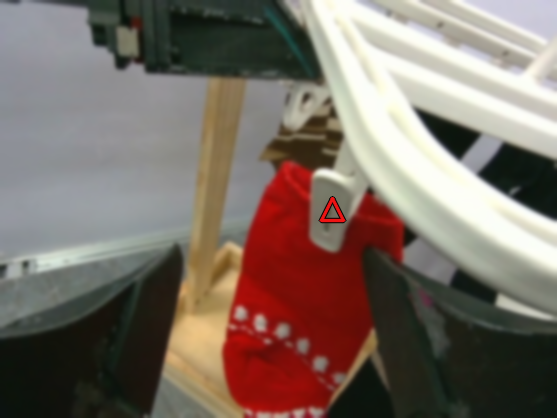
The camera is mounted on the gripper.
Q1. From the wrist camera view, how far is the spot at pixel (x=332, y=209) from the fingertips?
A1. 0.037 meters

